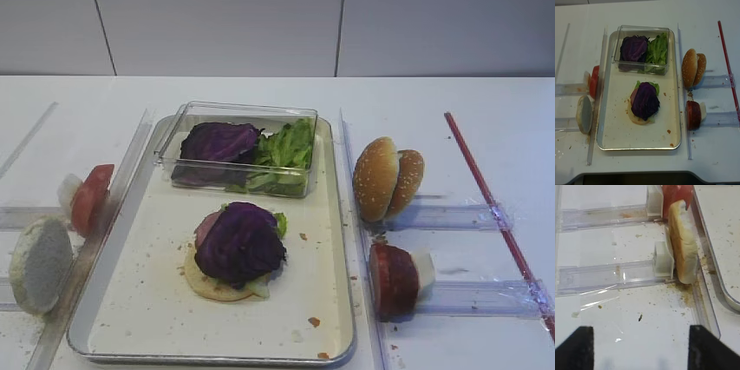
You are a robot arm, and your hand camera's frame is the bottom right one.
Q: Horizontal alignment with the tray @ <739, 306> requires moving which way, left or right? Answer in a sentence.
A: The answer is right.
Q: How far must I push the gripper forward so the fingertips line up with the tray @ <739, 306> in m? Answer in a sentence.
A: It's 0.159 metres.
